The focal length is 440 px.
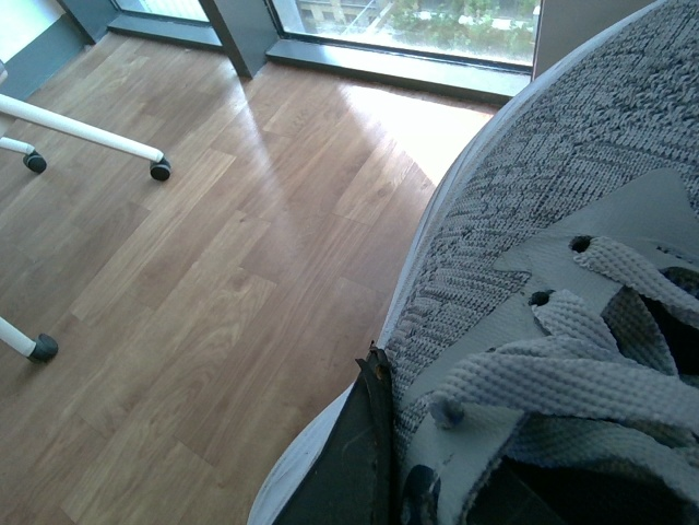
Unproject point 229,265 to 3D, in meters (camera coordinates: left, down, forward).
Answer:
(0.250, -0.007, 0.915)

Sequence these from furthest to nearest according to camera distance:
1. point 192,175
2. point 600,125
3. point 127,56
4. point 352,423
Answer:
point 127,56 → point 192,175 → point 600,125 → point 352,423

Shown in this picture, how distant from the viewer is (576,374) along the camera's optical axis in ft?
0.205

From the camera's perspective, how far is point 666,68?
0.100 m

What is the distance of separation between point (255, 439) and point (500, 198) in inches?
27.42

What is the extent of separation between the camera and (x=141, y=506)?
696 millimetres

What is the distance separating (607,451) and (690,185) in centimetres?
5.4

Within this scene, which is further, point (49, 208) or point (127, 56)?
point (127, 56)

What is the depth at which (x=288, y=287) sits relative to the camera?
843 mm

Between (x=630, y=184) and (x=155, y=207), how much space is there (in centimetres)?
113.2

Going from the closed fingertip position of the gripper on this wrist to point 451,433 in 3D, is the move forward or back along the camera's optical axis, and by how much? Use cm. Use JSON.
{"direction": "back", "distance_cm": 3.5}

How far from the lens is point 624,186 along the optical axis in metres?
0.088

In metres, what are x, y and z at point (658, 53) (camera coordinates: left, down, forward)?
(-0.068, -0.047, 0.095)

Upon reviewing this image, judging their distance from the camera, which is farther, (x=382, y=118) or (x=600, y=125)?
(x=382, y=118)

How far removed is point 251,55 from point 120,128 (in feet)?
1.486

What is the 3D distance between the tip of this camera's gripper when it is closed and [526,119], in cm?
7.2

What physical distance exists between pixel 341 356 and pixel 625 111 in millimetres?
668

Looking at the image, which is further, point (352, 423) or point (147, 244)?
point (147, 244)

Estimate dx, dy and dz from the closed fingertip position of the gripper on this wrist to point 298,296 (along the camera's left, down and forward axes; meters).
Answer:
(0.104, 0.032, 0.722)

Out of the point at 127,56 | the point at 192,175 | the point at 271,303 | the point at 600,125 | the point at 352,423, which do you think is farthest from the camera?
the point at 127,56

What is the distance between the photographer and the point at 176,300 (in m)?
0.904

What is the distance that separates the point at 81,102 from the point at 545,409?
1769mm

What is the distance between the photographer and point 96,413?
0.810 meters

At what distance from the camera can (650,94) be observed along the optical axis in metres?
0.097

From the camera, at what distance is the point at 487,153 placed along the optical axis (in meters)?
0.115

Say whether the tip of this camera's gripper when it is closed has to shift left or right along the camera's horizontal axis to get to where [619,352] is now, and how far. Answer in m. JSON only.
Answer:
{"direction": "right", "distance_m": 0.035}

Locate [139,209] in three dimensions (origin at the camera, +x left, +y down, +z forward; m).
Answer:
(0.526, -0.148, 1.087)
